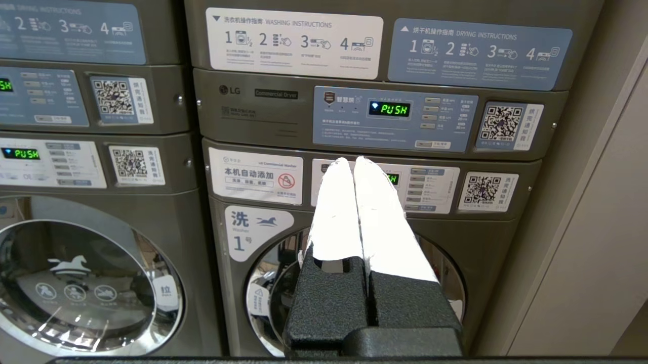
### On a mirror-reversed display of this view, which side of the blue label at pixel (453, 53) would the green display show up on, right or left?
right

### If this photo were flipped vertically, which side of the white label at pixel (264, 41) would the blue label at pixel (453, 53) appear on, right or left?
right

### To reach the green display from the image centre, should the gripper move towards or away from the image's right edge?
away from

